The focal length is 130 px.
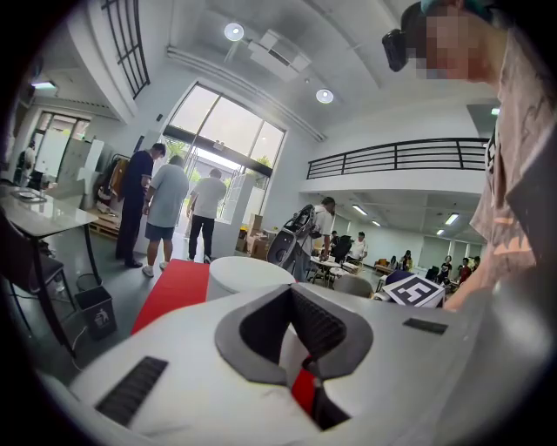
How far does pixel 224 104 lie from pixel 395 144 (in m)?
4.358

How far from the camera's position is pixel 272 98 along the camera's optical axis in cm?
280.9

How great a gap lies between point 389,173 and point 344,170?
1259 mm

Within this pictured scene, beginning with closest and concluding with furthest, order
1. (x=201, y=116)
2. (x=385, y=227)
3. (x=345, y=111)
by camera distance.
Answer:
1. (x=201, y=116)
2. (x=345, y=111)
3. (x=385, y=227)

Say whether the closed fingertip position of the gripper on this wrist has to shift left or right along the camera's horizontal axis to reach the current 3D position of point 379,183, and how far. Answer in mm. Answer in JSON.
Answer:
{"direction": "right", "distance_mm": 1954}

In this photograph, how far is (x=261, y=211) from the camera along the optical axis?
3.649 m

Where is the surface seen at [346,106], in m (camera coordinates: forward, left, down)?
(3.144, -1.967, -3.625)

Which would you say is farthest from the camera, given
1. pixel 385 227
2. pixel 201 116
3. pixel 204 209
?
pixel 385 227

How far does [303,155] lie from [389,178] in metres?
2.786

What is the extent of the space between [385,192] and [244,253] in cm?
344.1

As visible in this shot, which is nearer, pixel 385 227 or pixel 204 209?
pixel 204 209

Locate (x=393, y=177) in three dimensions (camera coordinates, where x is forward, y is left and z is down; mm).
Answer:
(2100, -2169, -871)

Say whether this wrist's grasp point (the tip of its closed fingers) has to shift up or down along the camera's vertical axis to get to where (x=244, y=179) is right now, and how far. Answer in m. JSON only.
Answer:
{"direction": "up", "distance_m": 0.880}

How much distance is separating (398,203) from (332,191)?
1.856 m

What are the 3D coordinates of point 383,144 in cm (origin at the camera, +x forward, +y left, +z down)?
(241.3, -233.6, -182.2)

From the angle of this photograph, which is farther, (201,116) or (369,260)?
(369,260)

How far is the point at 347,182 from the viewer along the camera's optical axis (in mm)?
2976

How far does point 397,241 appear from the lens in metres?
4.924

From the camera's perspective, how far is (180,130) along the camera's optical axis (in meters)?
2.241

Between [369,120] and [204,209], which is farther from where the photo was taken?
[369,120]

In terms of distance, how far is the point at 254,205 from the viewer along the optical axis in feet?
11.866

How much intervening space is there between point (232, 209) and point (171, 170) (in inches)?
54.44

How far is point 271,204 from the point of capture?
3.682m

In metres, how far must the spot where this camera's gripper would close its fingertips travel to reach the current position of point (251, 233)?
3.135

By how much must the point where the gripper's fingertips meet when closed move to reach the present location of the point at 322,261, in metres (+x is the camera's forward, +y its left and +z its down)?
(1.586, -0.503, 0.499)

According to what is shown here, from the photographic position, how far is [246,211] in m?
3.524

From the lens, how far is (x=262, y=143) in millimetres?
3506
